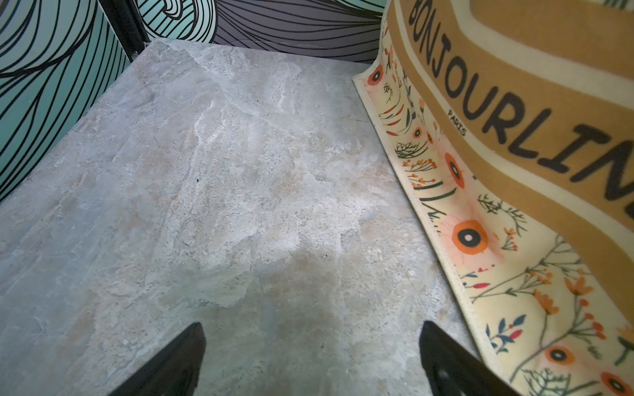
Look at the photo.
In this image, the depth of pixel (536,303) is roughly 0.16 meters.
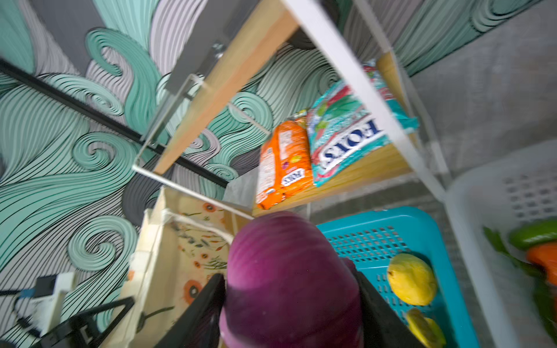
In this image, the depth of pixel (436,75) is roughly 0.41 meters.
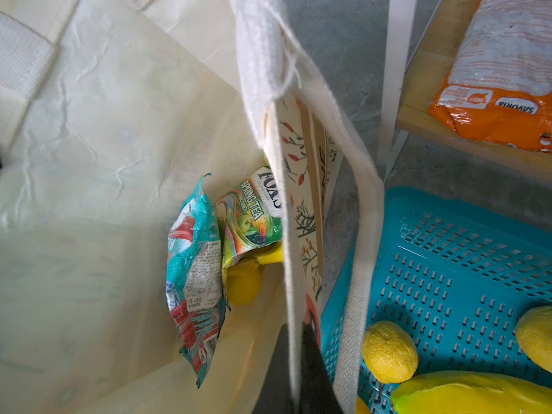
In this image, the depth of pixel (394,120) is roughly 0.17 meters.
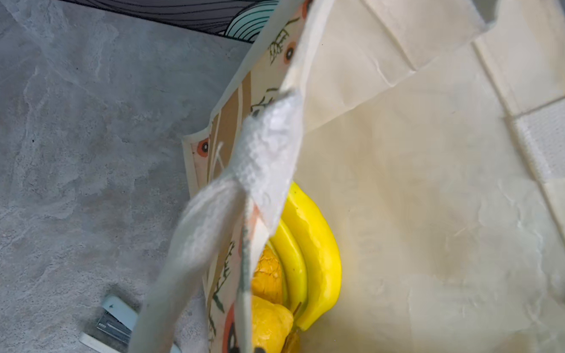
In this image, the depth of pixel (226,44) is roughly 0.54 meters.
